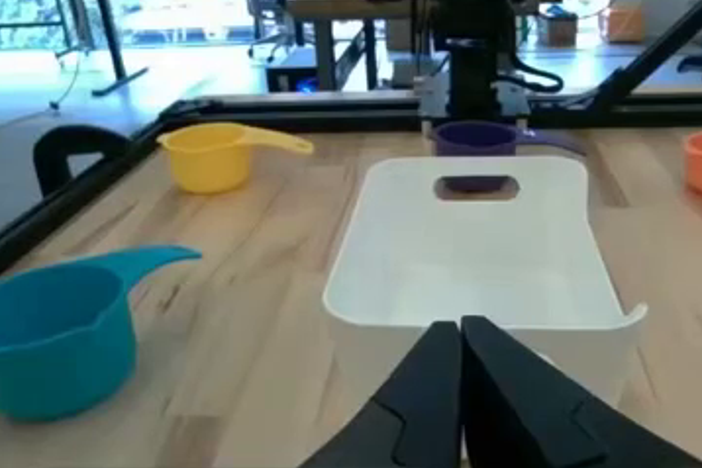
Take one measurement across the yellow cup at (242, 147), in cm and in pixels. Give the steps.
Actual size ≈ 12.1 cm
Endpoints: (170, 169), (285, 135)
Size in the image = √((285 − 170)² + (169 − 135)²) = 120 px
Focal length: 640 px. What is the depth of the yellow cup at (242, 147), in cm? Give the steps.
Depth = focal length × actual size ÷ size in the image = 640 × 12.1 ÷ 120 = 64.5 cm
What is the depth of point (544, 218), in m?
0.45
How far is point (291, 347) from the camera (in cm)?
40.0
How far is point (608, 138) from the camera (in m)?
0.72
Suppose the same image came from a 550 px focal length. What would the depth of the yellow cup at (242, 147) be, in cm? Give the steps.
Depth = focal length × actual size ÷ size in the image = 550 × 12.1 ÷ 120 = 55.5 cm
